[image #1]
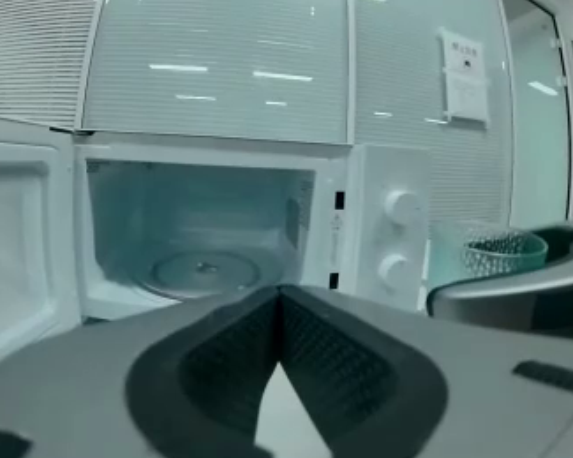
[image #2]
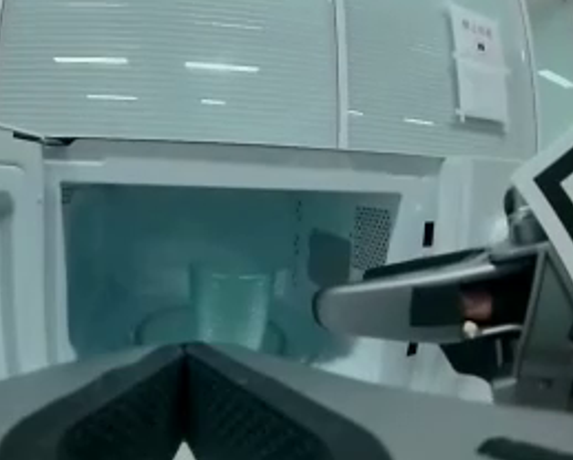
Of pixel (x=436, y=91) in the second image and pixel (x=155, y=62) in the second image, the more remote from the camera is pixel (x=436, y=91) in the second image.
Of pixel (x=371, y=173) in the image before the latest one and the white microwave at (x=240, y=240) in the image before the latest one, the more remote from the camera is the white microwave at (x=240, y=240) in the image before the latest one.
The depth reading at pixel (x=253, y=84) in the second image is 93 cm.
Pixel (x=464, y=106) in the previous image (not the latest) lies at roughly 110 cm from the camera.
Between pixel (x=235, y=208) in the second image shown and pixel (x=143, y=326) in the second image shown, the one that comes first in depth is pixel (x=143, y=326) in the second image shown.
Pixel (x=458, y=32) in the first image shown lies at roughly 101 cm from the camera.
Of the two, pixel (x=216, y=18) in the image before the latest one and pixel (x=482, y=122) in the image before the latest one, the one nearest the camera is pixel (x=216, y=18) in the image before the latest one.
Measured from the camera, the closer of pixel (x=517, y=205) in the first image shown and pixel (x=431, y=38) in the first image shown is pixel (x=431, y=38) in the first image shown.
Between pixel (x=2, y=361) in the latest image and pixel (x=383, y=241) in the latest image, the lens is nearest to pixel (x=2, y=361) in the latest image.
